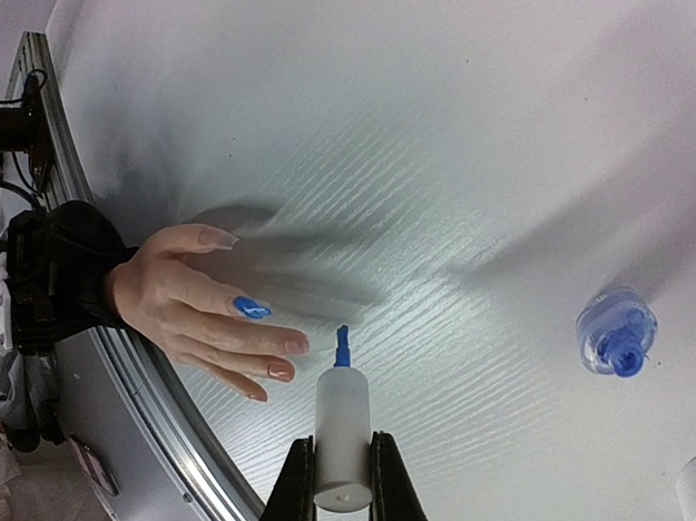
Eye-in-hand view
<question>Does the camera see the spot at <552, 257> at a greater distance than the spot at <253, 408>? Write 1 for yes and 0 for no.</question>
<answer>0</answer>
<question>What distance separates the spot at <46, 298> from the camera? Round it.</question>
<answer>About 17 cm.</answer>
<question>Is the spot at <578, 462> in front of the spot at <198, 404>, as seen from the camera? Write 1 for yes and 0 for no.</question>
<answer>1</answer>
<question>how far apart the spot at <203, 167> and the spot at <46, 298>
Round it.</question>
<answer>approx 14 cm</answer>
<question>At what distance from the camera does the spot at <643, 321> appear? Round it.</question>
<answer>The spot at <643, 321> sits about 10 cm away.</answer>
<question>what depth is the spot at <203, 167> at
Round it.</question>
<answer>Estimated at 25 cm.</answer>
